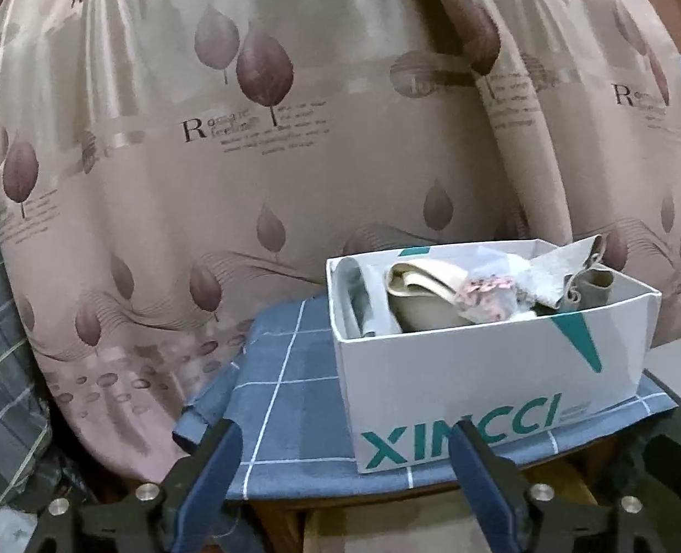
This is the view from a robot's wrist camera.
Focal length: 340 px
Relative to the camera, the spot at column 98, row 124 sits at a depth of 43.0 cm.
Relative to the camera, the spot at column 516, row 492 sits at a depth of 6.5 cm.
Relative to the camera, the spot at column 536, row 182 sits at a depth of 39.4 cm.
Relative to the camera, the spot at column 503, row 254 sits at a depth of 26.4 cm.
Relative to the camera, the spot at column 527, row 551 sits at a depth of 4.7 cm.
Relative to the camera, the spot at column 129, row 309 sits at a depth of 51.8 cm.
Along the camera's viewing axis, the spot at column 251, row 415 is 30.8 cm out.
